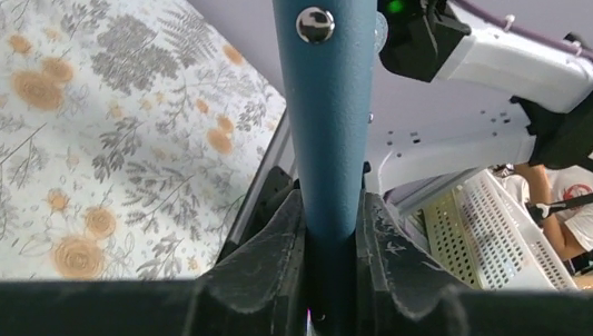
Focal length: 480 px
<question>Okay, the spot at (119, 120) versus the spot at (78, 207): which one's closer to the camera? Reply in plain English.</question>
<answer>That would be the spot at (78, 207).</answer>
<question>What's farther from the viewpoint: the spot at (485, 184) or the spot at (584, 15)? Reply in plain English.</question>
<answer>The more distant is the spot at (485, 184).</answer>
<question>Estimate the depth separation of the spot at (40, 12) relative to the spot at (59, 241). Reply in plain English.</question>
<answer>Close to 125 millimeters.</answer>
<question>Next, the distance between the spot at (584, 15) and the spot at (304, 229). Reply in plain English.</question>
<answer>It comes to 777 millimeters.</answer>
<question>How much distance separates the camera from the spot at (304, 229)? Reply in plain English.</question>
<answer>110 millimeters or so.</answer>
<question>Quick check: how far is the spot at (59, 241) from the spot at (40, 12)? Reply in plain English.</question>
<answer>About 270 millimeters apart.</answer>
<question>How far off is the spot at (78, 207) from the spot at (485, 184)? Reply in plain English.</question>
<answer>approx 726 millimeters</answer>
